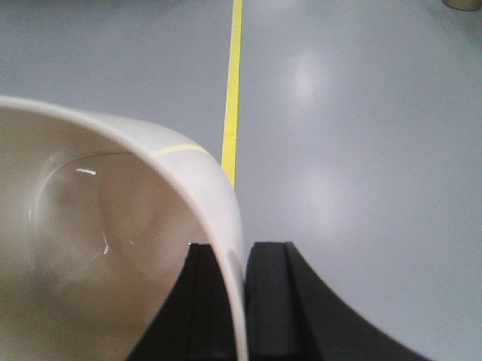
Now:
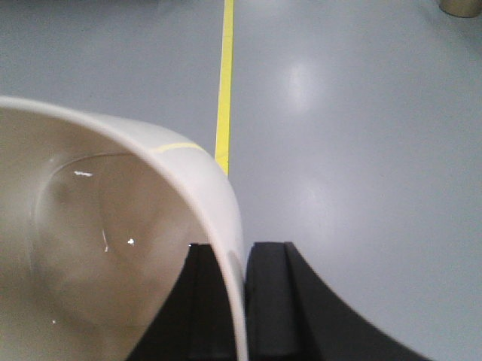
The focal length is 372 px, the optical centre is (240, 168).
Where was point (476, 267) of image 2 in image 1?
[455, 220]
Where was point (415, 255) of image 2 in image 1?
[400, 210]
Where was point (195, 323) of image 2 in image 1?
on the gripper
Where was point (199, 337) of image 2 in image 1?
on the gripper
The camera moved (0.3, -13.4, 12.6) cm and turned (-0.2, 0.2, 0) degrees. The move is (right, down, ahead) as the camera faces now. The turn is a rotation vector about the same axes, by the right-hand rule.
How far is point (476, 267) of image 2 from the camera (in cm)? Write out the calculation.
In image 1: (455, 220)
Lens distortion: small
Corrected for the turn = (455, 220) rotated by (0.2, -0.2, 0) degrees = (453, 219)
Shift in y = 219 - 267 = -48 px
Pixels from centre = 219 - 168 = 51 px
Depth = (focal length * move down - pixels from centre * move ahead) / shift = (372 * (-13.4) - 51 * 12.6) / (-48) = (-4984.8 - 642.6) / (-48) = -5627.4 / (-48) = 117.2 cm
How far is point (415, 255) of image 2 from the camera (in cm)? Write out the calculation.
In image 1: (400, 210)
Lens distortion: small
Corrected for the turn = (400, 210) rotated by (0.2, -0.2, 0) degrees = (398, 209)
Shift in y = 209 - 255 = -46 px
Pixels from centre = 209 - 168 = 41 px
Depth = (focal length * move down - pixels from centre * move ahead) / shift = (372 * (-13.4) - 41 * 12.6) / (-46) = (-4984.8 - 516.6) / (-46) = -5501.4 / (-46) = 119.6 cm
